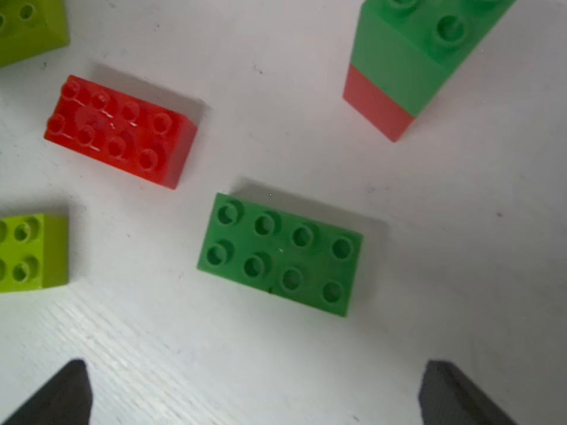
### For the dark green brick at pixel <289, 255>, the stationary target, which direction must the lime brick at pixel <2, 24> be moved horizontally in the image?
Right

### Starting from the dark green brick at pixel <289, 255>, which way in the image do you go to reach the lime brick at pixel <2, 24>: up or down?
Up

